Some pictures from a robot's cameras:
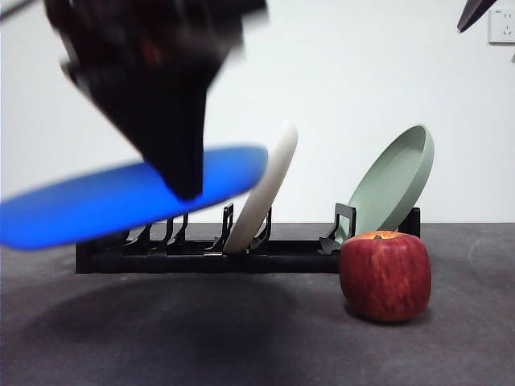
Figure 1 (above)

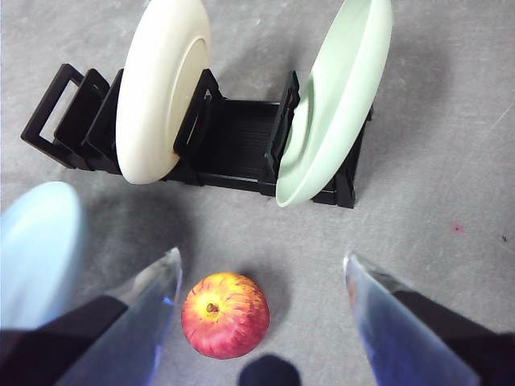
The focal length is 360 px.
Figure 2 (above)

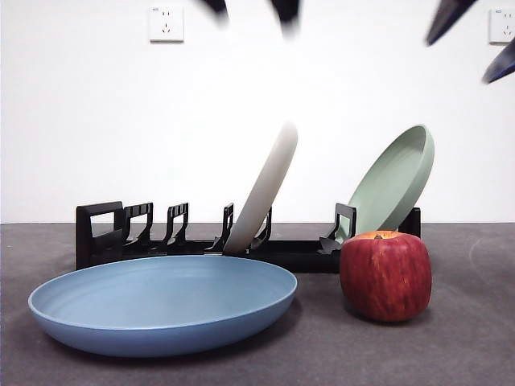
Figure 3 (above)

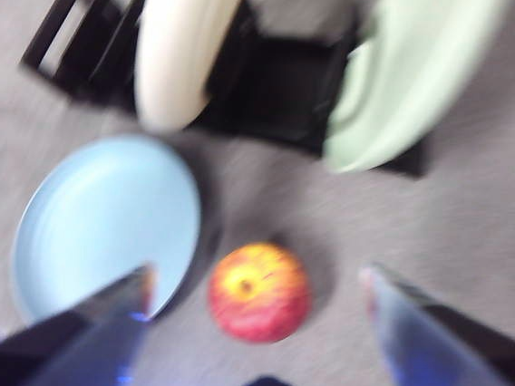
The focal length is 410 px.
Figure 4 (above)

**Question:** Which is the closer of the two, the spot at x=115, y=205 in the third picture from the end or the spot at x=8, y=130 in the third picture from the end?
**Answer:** Out of the spot at x=115, y=205 in the third picture from the end and the spot at x=8, y=130 in the third picture from the end, closest to the camera is the spot at x=115, y=205 in the third picture from the end.

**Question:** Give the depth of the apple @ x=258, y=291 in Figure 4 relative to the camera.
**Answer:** The range from the camera to the apple @ x=258, y=291 in Figure 4 is 0.277m.

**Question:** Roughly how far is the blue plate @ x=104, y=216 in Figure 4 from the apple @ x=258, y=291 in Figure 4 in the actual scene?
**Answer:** As the crow flies, the blue plate @ x=104, y=216 in Figure 4 to the apple @ x=258, y=291 in Figure 4 is 0.208m.

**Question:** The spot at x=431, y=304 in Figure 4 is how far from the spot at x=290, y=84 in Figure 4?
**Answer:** The 3D distance between the spot at x=290, y=84 in Figure 4 and the spot at x=431, y=304 in Figure 4 comes to 0.320m.

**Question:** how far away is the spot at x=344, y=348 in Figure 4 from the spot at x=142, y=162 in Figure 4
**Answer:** The estimated distance from the spot at x=344, y=348 in Figure 4 to the spot at x=142, y=162 in Figure 4 is 0.258m.

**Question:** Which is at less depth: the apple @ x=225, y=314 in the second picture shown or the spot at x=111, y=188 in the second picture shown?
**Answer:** Looking at the apple @ x=225, y=314 in the second picture shown and the spot at x=111, y=188 in the second picture shown, the camera sits closer to the apple @ x=225, y=314 in the second picture shown.

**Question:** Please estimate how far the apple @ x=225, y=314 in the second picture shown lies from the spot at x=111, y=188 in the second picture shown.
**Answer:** Going straight from the apple @ x=225, y=314 in the second picture shown to the spot at x=111, y=188 in the second picture shown covers 0.260m.

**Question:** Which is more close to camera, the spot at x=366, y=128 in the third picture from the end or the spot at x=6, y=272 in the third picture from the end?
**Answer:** Of the spot at x=366, y=128 in the third picture from the end and the spot at x=6, y=272 in the third picture from the end, nearest the camera position is the spot at x=6, y=272 in the third picture from the end.

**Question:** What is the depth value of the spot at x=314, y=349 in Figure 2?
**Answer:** The z-distance from the camera to the spot at x=314, y=349 in Figure 2 is 0.320m.

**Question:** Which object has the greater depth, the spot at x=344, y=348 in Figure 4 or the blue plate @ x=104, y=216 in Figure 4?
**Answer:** When the spot at x=344, y=348 in Figure 4 and the blue plate @ x=104, y=216 in Figure 4 are compared by camera distance, the farther is the blue plate @ x=104, y=216 in Figure 4.

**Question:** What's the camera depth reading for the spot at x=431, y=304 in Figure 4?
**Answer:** The estimated depth of the spot at x=431, y=304 in Figure 4 from the camera is 0.106m.

